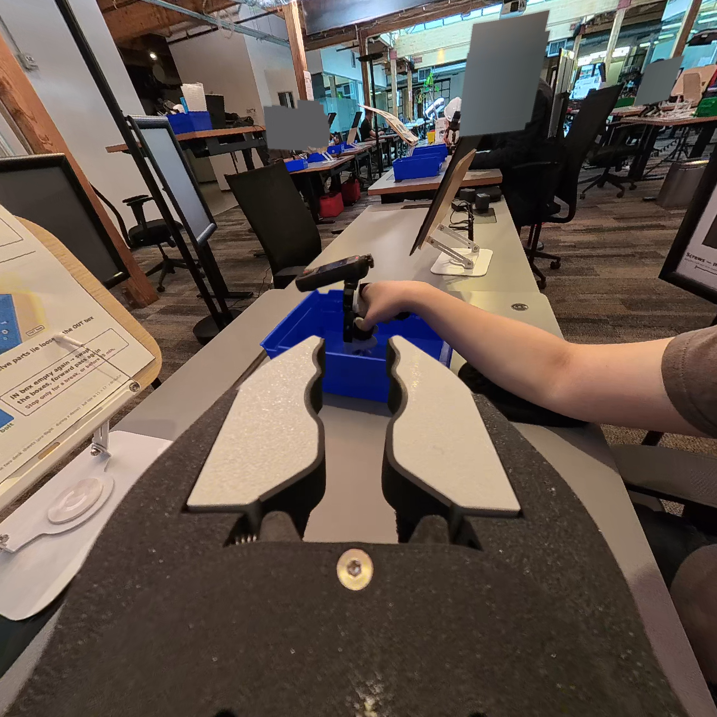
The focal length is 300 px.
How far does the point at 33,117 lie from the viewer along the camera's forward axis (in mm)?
1956

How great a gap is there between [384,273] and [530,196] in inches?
55.99

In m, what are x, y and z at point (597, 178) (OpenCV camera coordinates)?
(2.958, -2.224, 3.720)

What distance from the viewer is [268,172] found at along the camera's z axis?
4.704 ft

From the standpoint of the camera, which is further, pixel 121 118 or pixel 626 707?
pixel 121 118

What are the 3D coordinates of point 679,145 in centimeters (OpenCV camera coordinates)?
(417.9, -278.2, 392.1)

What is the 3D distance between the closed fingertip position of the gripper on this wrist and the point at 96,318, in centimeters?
39.8

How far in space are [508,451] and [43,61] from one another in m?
5.96

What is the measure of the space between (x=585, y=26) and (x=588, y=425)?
7862 millimetres

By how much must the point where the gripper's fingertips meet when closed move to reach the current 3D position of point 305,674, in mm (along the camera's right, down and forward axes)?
(-6, 49, -105)

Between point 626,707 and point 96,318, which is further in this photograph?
point 96,318

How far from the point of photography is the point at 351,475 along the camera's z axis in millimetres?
399

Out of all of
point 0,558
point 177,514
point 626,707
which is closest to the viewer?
point 626,707

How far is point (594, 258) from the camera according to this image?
2409 millimetres

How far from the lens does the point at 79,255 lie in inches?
30.02

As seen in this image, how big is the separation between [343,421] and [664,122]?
4.57m

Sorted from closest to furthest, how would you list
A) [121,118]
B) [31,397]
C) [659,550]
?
1. [31,397]
2. [659,550]
3. [121,118]

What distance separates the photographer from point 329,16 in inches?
187.50

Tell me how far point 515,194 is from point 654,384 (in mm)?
1946

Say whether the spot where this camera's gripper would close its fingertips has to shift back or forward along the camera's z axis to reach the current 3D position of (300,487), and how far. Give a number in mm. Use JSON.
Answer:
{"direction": "back", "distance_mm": 76}

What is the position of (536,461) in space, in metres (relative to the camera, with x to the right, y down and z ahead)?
(0.043, 0.025, 0.073)

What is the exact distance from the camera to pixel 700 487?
434mm

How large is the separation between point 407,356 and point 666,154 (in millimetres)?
7070

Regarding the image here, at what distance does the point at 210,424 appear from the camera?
81 mm

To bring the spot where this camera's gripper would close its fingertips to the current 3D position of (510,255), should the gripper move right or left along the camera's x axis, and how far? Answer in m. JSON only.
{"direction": "right", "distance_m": 0.503}

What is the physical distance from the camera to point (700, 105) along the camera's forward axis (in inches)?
112.26
